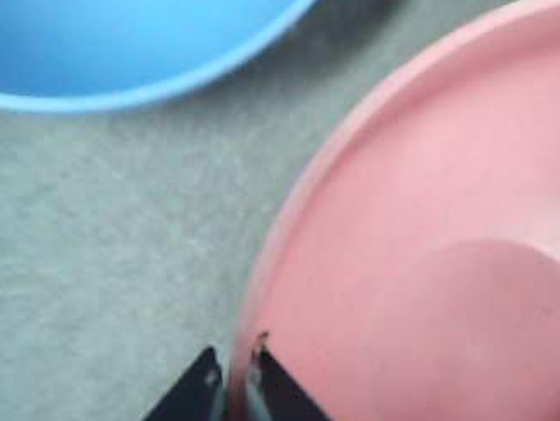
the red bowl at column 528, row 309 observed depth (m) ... 0.18
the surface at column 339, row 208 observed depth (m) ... 0.16
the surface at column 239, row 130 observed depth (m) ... 0.24
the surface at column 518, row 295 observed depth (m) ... 0.18
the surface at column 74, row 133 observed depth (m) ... 0.23
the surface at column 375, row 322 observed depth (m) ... 0.17
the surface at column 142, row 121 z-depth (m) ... 0.24
